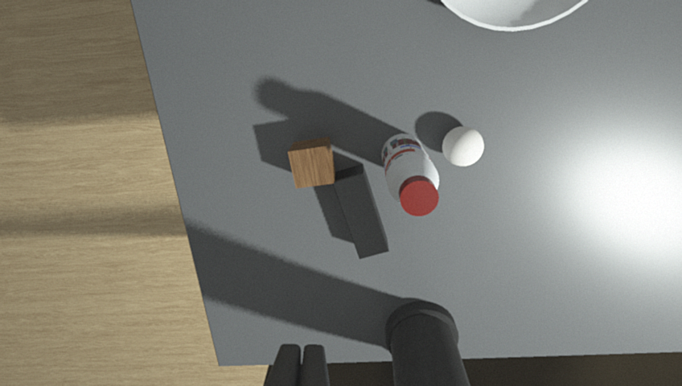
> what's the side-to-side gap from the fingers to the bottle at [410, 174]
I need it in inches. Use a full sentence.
Lining my fingers up with the bottle at [410, 174] takes a sideways move of 2.7 inches to the right.
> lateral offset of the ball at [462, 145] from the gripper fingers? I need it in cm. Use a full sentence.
Measured left/right from the fingertips, the ball at [462, 145] sits 13.0 centimetres to the right.
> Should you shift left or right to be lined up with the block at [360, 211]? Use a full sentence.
To center on the block at [360, 211], the arm must translate right.
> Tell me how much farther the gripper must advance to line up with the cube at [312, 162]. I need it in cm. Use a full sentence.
Along the gripper's pointing direction, the cube at [312, 162] lies ahead of the fingertips by 27.4 centimetres.
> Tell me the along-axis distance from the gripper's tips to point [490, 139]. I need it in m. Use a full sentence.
Projected onto the approach axis, the distance from the fingertips to point [490, 139] comes to 0.306 metres.
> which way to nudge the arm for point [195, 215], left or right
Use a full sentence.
With respect to the fingers, point [195, 215] is located on the left.
